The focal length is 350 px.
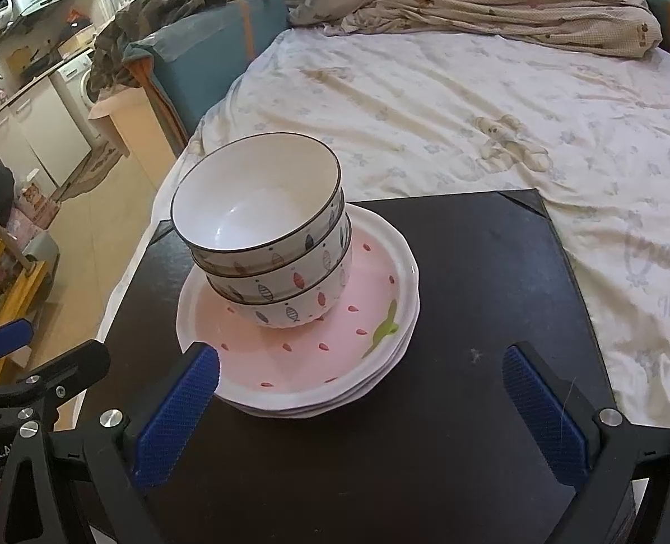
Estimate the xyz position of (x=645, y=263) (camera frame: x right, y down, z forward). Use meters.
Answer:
(0.290, -0.002, 0.227)

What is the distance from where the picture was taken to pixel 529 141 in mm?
382

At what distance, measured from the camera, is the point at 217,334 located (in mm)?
277

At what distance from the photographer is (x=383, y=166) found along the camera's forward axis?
420 millimetres

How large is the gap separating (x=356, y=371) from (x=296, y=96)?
554mm

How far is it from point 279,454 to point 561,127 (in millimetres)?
519

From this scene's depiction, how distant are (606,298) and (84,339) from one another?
1.385m

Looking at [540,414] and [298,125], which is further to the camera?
[298,125]

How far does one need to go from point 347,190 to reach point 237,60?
61.5 centimetres

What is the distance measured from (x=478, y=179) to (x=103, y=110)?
0.995 m

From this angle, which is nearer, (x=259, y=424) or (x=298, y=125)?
(x=259, y=424)

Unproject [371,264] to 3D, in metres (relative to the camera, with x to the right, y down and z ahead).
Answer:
(0.031, -0.007, 0.292)

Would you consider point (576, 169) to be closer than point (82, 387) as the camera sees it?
No

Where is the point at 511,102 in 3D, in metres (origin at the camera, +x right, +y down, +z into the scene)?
(0.276, -0.265, 0.443)

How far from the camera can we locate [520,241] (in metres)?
0.303

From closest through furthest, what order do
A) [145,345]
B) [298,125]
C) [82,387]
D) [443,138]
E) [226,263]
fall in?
1. [82,387]
2. [226,263]
3. [145,345]
4. [443,138]
5. [298,125]

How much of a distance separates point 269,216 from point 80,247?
5.420 feet

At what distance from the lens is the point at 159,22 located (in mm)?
595

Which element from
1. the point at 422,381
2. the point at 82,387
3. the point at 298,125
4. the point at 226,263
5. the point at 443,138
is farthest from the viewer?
the point at 298,125

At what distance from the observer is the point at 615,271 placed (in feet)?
0.781

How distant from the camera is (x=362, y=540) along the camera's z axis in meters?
0.180

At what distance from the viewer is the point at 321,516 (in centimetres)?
19.7

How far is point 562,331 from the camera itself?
236mm
